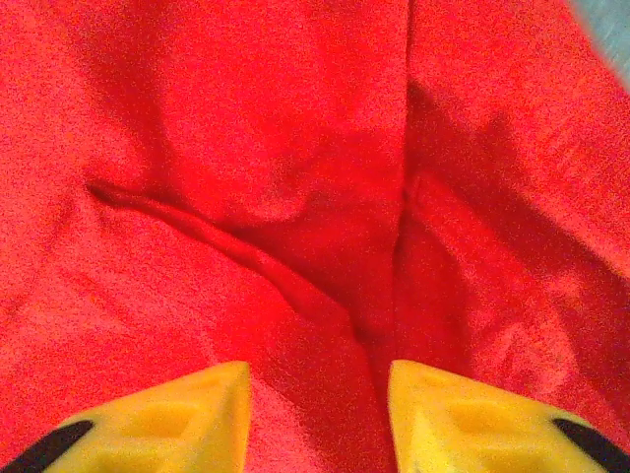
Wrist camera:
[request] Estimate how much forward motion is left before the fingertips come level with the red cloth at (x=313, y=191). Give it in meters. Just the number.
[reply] 0.025
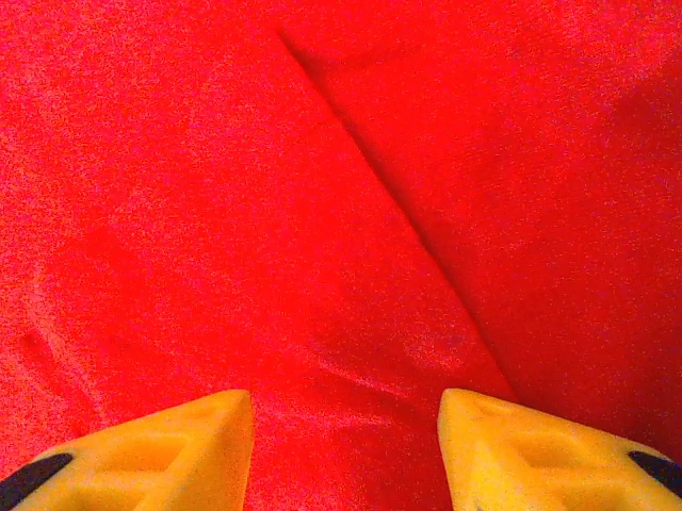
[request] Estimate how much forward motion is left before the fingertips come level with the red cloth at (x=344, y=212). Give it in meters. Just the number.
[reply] 0.021
